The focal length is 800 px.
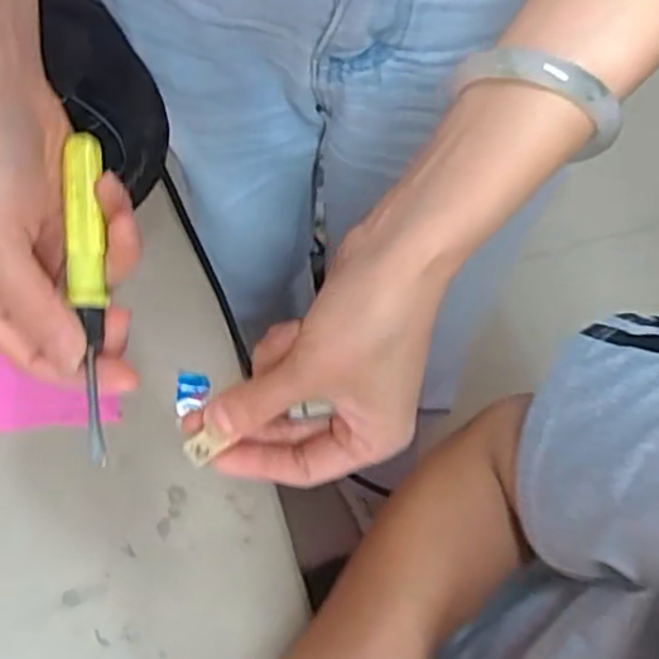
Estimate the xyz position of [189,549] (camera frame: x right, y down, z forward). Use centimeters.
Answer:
(-8.2, 12.7, 46.0)

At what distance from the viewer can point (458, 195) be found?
0.318 metres

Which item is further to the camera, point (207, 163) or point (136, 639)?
point (207, 163)

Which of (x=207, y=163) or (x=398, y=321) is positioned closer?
(x=398, y=321)

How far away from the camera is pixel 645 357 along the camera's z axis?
0.384 m

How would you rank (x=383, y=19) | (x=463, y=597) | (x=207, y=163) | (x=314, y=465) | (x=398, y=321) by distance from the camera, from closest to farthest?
(x=398, y=321) → (x=314, y=465) → (x=383, y=19) → (x=463, y=597) → (x=207, y=163)

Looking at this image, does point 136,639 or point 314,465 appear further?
point 136,639

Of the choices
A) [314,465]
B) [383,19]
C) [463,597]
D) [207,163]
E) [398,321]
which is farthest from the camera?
[207,163]

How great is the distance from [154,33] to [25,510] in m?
0.295

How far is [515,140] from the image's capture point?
0.319 metres

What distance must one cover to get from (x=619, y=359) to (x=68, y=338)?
0.813 ft

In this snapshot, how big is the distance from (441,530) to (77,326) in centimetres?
24.0

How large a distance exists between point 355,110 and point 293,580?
276 mm

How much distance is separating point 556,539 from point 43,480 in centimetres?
27.7

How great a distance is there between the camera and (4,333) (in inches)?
11.78

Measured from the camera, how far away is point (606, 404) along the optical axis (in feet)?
1.272

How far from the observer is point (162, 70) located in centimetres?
49.5

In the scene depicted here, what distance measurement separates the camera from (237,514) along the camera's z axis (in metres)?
0.472

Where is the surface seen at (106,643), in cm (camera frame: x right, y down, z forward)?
(-12.4, 17.4, 43.4)

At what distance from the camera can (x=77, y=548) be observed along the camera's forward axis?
0.448 m

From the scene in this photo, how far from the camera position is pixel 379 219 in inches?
13.04

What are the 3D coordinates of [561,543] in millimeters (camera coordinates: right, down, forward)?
(102, 97, 396)
